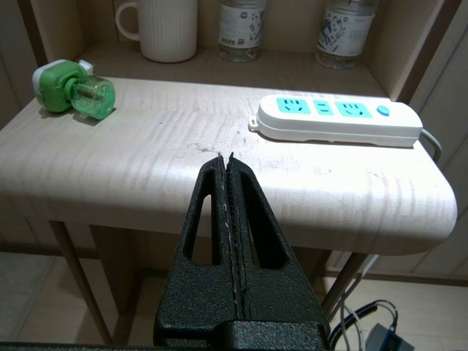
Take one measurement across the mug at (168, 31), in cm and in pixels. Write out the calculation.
True size: about 12.4 cm
Opposite edges: (119, 31), (196, 31)
Size in pixels = 196 - 119 = 77 px
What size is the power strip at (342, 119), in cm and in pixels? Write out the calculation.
True size: about 17.0 cm
Opposite edges: (256, 115), (421, 124)
Size in pixels = sqrt((421 - 256)^2 + (124 - 115)^2) = 165 px
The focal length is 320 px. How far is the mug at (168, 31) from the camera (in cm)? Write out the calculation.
Distance = focal length * true size / size in pixels = 320 * 12.4 / 77 = 51.5 cm
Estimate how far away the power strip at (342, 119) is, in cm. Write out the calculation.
Distance = focal length * true size / size in pixels = 320 * 17.0 / 165 = 33.0 cm
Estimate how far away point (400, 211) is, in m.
0.299
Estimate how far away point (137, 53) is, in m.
0.534
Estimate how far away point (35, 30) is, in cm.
40.6
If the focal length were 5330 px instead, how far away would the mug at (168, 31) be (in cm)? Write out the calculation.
Distance = focal length * true size / size in pixels = 5330 * 12.4 / 77 = 858.3 cm
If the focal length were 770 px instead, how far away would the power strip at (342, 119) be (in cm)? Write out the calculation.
Distance = focal length * true size / size in pixels = 770 * 17.0 / 165 = 79.3 cm
